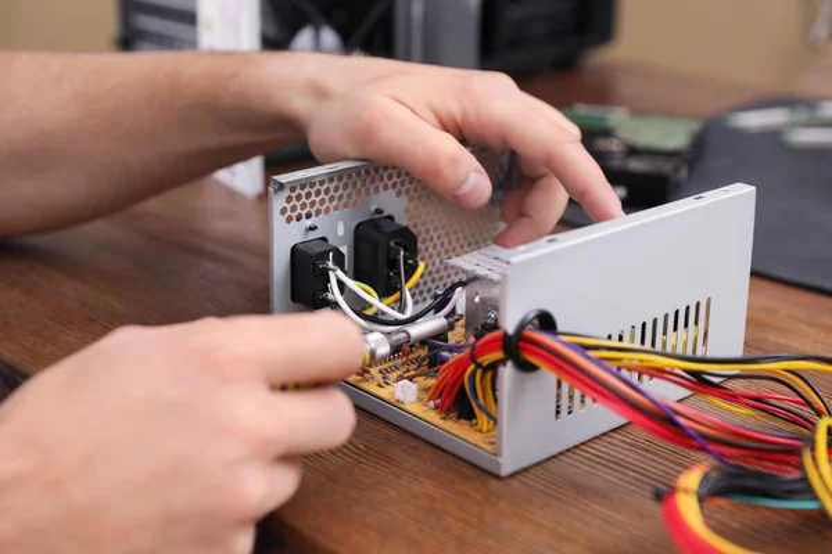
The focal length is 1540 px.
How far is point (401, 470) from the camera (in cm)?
62.3
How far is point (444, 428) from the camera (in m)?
0.635
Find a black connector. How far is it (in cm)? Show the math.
Pixel: (384, 254)
Edge pixels: (383, 295), (386, 216)
Size in pixels = √((386 - 383)² + (295 - 216)²) = 79 px
Physical size ≈ 3.6 cm
Depth = focal length · physical size / size in pixels = 1540 · 3.6 / 79 = 70.2 cm
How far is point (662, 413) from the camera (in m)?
0.584
